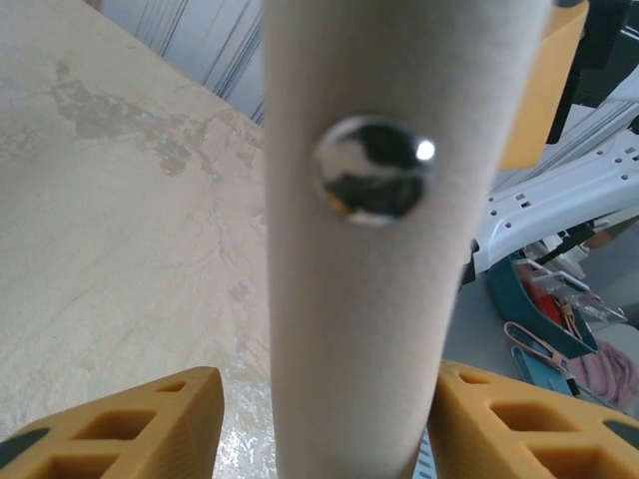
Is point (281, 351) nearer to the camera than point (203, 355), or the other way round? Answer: point (281, 351)
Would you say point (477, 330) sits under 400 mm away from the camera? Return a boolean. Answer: false
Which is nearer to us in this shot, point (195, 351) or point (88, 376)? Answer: point (88, 376)
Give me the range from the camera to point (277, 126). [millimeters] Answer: 54
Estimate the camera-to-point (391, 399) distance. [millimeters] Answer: 66
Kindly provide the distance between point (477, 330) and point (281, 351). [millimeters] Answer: 639
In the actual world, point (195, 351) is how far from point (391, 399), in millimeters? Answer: 273
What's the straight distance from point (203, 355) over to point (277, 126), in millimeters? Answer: 292
